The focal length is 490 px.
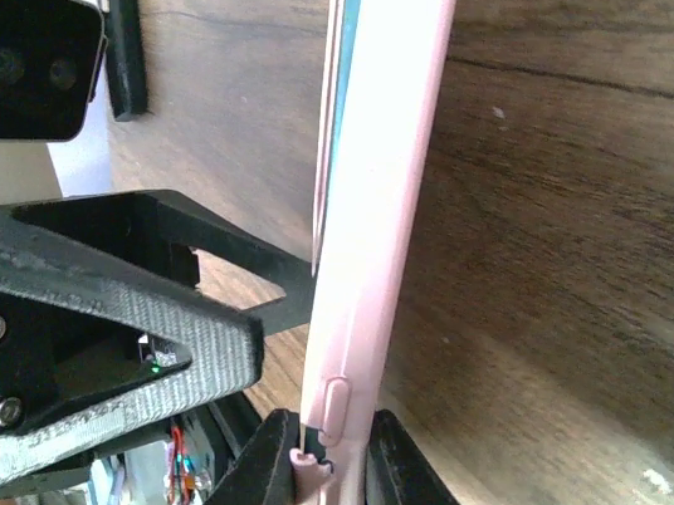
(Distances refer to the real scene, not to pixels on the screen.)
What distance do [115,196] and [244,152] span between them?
0.07 m

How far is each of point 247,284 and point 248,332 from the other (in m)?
0.14

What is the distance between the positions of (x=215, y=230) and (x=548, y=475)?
0.12 meters

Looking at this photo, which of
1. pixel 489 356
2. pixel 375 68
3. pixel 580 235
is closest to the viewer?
pixel 375 68

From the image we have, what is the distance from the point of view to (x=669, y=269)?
0.275ft

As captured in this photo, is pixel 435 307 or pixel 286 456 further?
pixel 435 307

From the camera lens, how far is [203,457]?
1.050ft

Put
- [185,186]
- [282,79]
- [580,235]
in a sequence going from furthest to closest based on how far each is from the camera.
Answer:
[185,186], [282,79], [580,235]

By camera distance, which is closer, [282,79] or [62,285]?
[62,285]

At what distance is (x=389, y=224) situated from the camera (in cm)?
7.0

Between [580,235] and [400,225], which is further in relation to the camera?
[580,235]

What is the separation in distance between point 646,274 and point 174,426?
0.35 meters

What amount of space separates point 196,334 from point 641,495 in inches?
3.75

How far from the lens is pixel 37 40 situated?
130mm

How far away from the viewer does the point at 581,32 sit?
0.09 meters

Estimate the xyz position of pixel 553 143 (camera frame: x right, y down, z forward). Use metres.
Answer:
(0.043, -0.022, 0.098)

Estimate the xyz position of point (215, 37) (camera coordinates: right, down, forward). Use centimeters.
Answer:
(-5.8, -10.3, 23.4)

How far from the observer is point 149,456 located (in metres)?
0.57

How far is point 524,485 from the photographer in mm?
115

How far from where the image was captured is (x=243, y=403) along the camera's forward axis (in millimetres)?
282

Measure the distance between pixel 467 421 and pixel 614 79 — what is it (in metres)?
0.09

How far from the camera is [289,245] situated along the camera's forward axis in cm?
19.8

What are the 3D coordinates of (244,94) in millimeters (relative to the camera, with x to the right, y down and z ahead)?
(-41, -69, 216)
